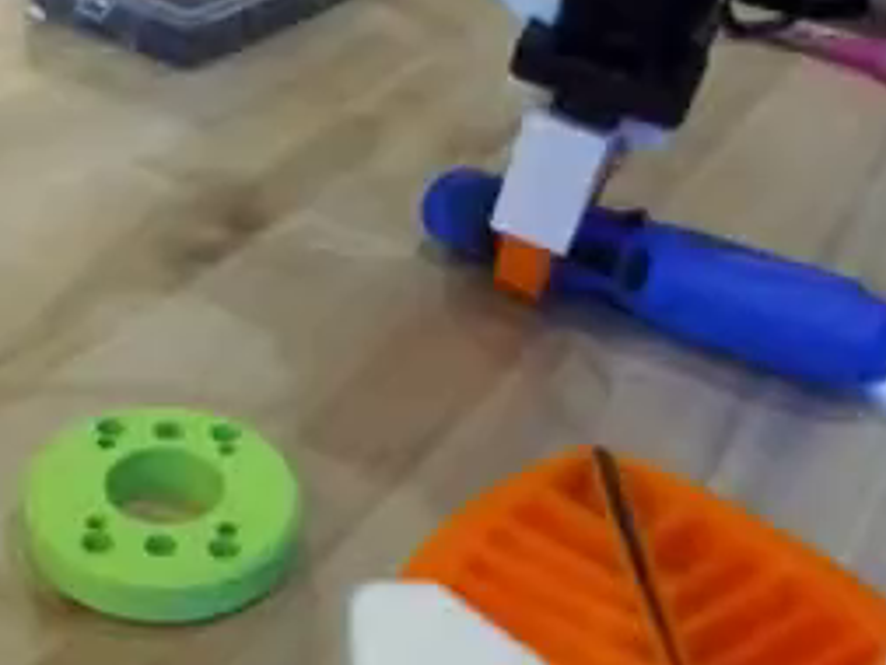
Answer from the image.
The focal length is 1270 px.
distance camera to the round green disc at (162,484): 428 mm.
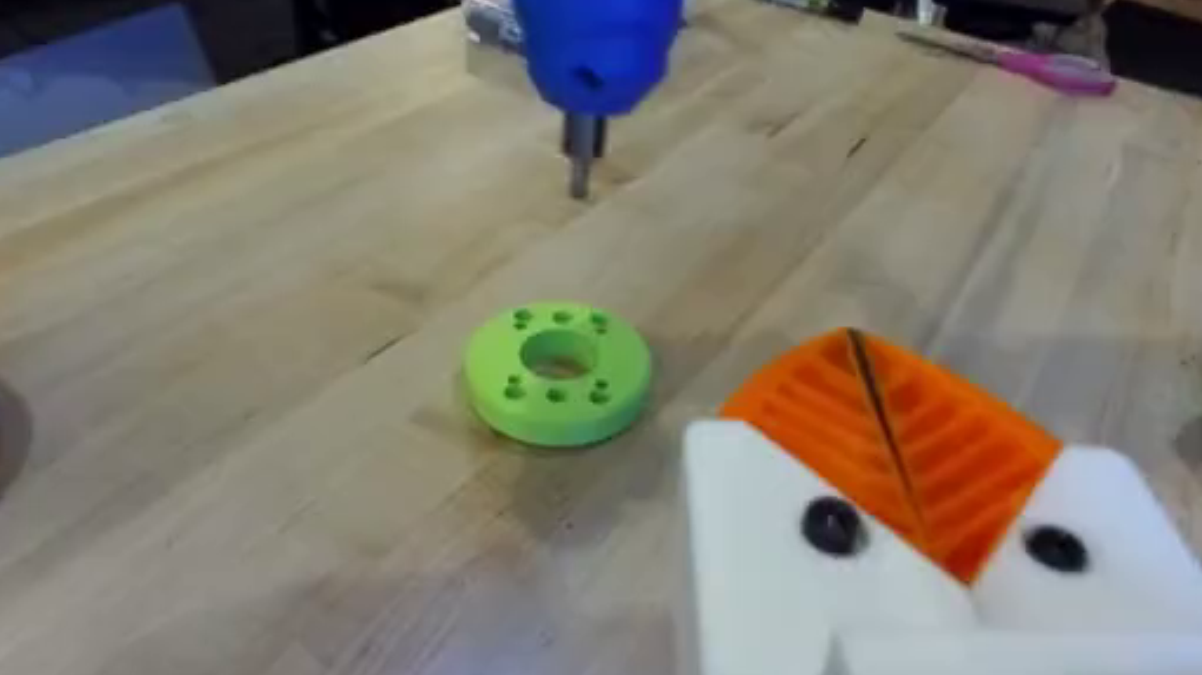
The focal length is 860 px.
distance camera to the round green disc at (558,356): 429 mm.
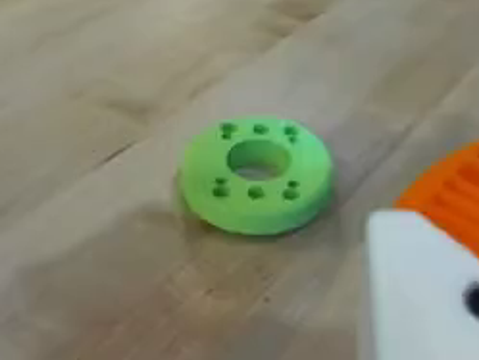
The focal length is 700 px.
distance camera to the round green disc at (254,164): 429 mm.
